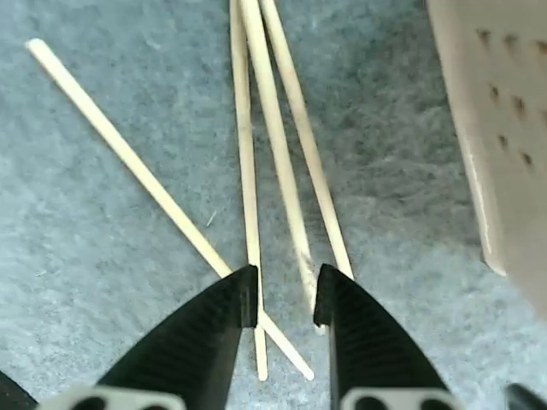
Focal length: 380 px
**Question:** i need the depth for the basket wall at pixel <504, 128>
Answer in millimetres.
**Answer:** 113 mm

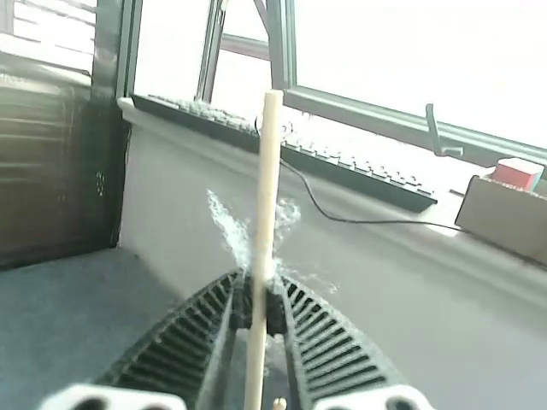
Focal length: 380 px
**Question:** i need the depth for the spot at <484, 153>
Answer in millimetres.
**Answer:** 627 mm

